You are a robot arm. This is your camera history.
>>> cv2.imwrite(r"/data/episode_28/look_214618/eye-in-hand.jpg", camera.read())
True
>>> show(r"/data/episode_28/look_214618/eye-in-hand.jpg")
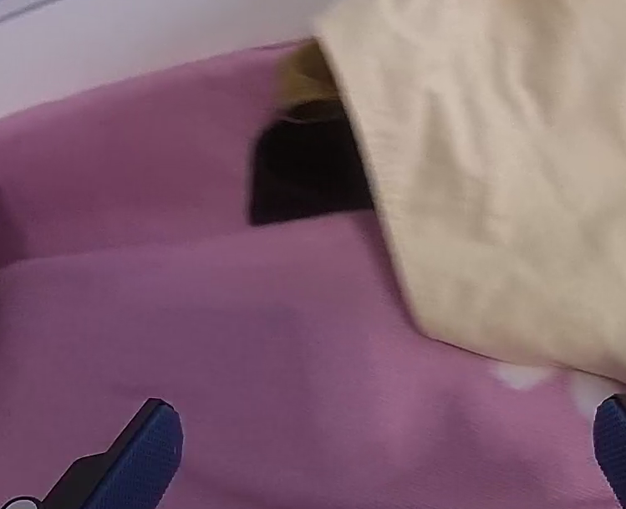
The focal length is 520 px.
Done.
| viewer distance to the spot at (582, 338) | 19.3 centimeters |
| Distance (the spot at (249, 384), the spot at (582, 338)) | 14.7 centimeters |
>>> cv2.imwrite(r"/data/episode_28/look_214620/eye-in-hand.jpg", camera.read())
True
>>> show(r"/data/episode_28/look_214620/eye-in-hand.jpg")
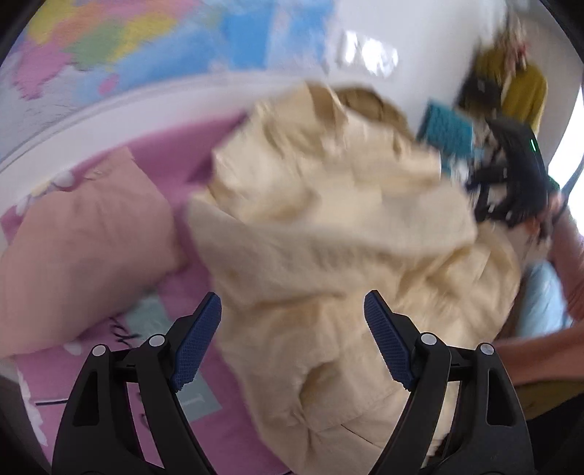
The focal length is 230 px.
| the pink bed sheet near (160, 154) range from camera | 32.2 centimeters |
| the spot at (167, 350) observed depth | 6.3 centimeters |
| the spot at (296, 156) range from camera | 34.9 centimeters |
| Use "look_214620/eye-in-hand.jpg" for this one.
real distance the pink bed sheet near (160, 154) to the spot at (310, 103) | 28.0 centimeters |
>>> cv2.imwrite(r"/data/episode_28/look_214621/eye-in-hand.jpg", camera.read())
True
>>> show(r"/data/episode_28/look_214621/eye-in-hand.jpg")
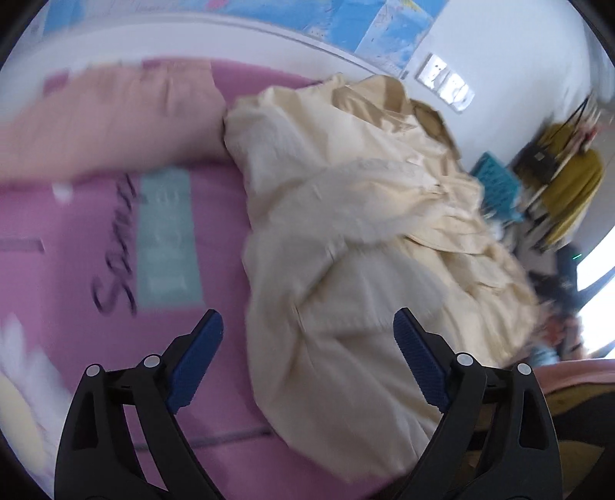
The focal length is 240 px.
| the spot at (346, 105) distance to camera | 34.0 centimeters |
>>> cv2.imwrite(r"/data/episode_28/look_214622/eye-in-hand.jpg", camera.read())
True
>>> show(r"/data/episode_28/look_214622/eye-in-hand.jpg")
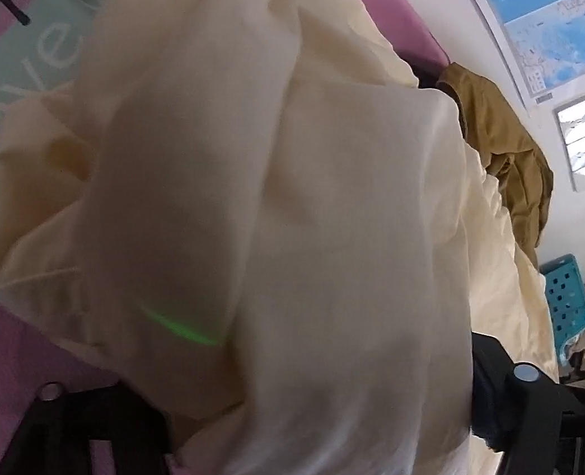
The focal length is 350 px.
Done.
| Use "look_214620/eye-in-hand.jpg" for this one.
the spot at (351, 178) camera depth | 36.7 centimeters |
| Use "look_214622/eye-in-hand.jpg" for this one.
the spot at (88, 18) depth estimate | 10.8 centimeters |
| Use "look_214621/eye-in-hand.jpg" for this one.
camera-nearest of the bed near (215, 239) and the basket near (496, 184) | the bed |
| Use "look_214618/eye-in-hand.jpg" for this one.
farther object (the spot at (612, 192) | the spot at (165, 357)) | the spot at (165, 357) |
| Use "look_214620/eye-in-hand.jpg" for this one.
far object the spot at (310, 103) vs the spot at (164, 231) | the spot at (310, 103) |
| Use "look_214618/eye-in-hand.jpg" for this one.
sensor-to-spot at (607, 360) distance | 18.7 centimeters |
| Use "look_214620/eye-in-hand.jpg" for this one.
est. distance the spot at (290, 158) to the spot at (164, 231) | 22.0 centimeters |
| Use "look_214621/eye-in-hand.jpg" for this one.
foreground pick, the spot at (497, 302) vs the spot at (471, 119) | the spot at (497, 302) |
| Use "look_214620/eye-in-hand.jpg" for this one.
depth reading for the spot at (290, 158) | 34.6 centimeters |
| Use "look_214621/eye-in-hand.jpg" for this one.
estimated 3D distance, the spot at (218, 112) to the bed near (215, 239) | 16.7 centimeters |
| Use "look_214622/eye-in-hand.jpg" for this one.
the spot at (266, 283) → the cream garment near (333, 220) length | 1.9 centimeters |
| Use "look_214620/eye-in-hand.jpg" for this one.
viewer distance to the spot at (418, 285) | 25.3 centimeters |
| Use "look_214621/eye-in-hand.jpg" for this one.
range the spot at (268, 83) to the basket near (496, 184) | 90.7 centimeters |
